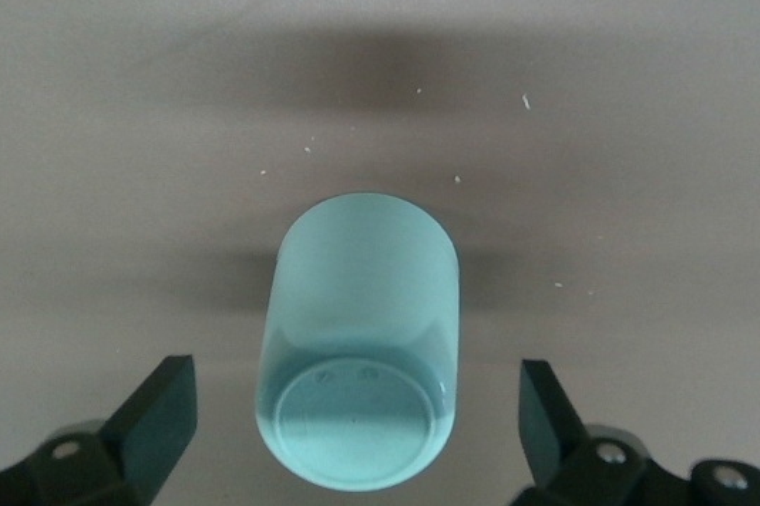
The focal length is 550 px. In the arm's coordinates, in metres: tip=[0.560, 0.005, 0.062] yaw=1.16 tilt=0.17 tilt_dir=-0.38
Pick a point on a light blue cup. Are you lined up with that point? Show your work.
Light blue cup: pixel (359, 361)
Going straight down, the gripper lands at: (362, 372)
Offset right in the image ≈ 0.000 m
Offset up in the image ≈ 0.016 m
Image right, in the arm's axes = (cos(yaw), sin(yaw)) = (cos(1.16), sin(1.16)) = (0.399, 0.917)
Image up, in the arm's axes = (-sin(yaw), cos(yaw)) = (-0.917, 0.399)
Move = offset right × image right + offset up × image up = 0.000 × (0.399, 0.917) + 0.016 × (-0.917, 0.399) = (-0.015, 0.006) m
Goal = tip + move = (0.560, 0.005) + (-0.015, 0.006) = (0.545, 0.011) m
Length of the move = √((-0.015)² + 0.006²) = 0.016 m
Lined up (within 0.02 m)? 0.016 < 0.02, so yes
